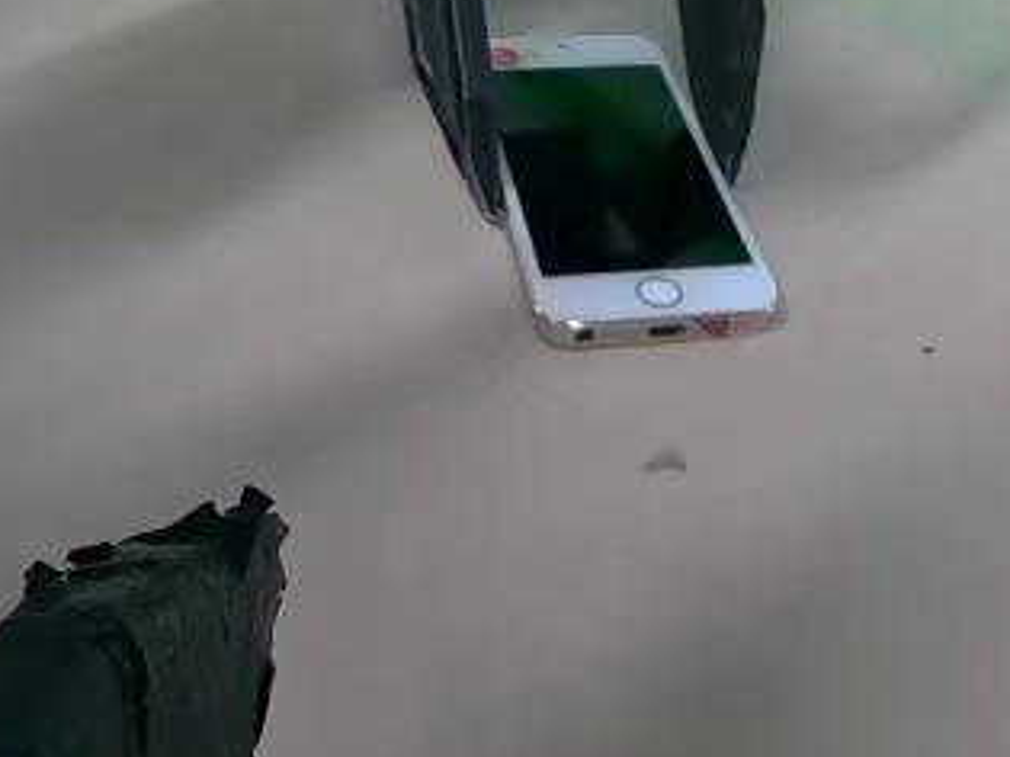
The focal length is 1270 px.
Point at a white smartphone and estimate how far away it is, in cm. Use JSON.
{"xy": [636, 251], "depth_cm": 28.0}
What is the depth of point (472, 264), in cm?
28.2
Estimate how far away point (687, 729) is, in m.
0.208
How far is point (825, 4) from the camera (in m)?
0.352
